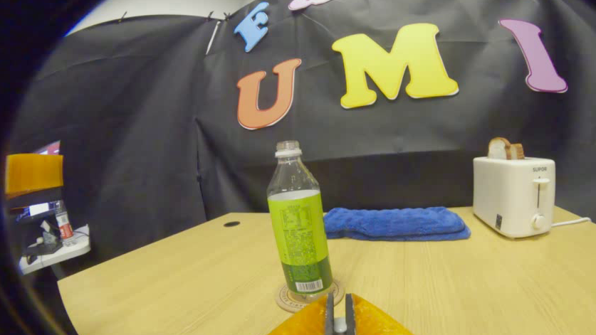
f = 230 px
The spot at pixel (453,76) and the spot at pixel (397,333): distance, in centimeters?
67.5 cm.

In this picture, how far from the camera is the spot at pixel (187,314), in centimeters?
22.0 cm.

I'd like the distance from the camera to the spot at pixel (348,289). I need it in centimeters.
25.7 cm.

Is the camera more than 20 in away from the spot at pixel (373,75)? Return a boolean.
True

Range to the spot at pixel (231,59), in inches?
41.3 in.

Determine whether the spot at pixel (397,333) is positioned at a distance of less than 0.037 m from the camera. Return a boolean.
False

